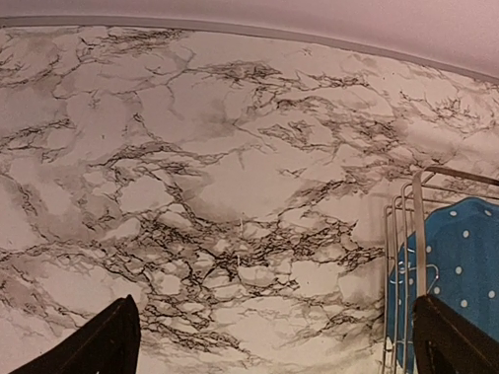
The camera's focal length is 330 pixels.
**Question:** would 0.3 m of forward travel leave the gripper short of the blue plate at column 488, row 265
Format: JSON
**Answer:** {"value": false}

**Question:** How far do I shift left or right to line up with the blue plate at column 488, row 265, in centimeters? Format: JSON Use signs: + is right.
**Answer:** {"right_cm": 20.1}

